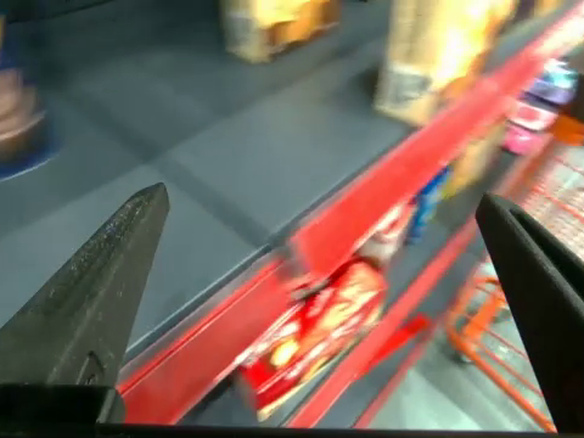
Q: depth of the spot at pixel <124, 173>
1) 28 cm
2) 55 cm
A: 1
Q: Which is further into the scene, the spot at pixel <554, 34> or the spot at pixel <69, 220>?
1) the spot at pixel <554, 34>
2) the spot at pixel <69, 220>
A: 1
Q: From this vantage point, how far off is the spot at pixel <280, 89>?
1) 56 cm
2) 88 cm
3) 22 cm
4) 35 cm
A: 4
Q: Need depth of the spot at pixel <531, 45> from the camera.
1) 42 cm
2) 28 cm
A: 1
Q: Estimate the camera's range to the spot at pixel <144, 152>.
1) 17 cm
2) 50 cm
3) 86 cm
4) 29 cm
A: 4
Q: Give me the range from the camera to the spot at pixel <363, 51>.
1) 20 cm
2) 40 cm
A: 2
